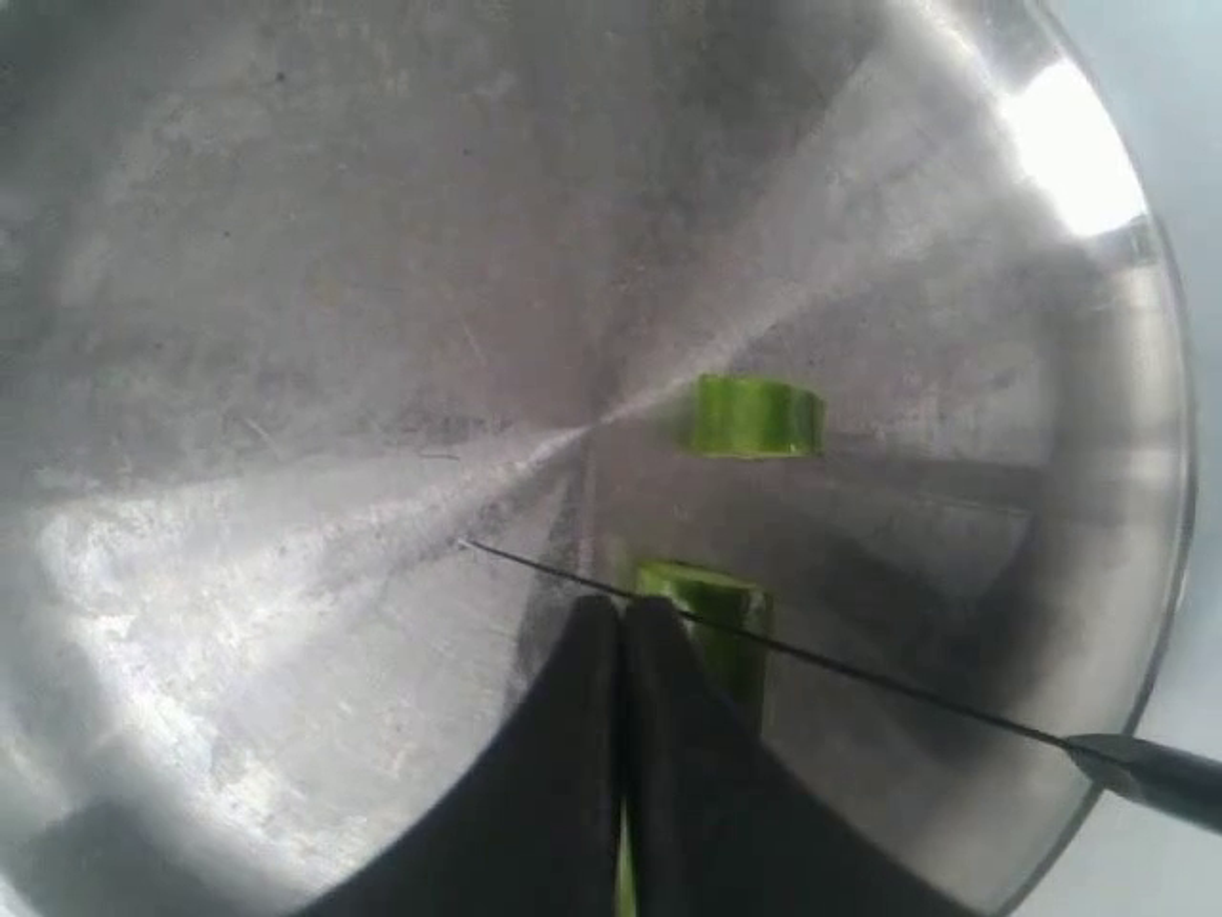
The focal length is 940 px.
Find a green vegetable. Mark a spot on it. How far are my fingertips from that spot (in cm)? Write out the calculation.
Where the fingertips would meet: pixel (621, 666), depth ≈ 12.0 cm
Green vegetable: pixel (749, 415), depth ≈ 17.9 cm
Forward = object depth - fingertip depth = 17.9 - 12.0 = 5.9 cm
Right of the fingertips ≈ 2.5 cm
Down from the fingertips ≈ -3.2 cm
Distance = √(forward² + right² + down²) = √(5.9² + 2.5² + (-3.2)²) = 7.2 cm
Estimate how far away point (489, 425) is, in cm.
19.2
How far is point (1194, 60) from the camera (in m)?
0.22
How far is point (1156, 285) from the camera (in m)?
0.22
